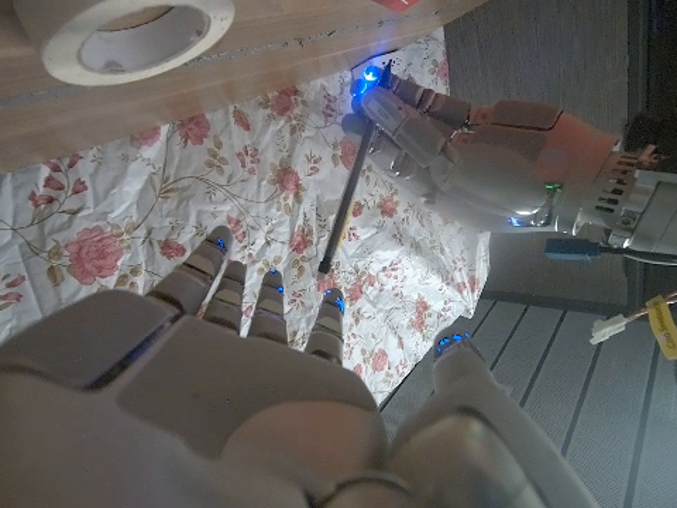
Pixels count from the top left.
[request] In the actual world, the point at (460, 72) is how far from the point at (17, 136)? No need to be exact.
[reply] 1.9 m
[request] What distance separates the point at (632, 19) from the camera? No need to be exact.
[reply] 1.3 m
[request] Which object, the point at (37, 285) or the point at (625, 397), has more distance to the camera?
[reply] the point at (625, 397)
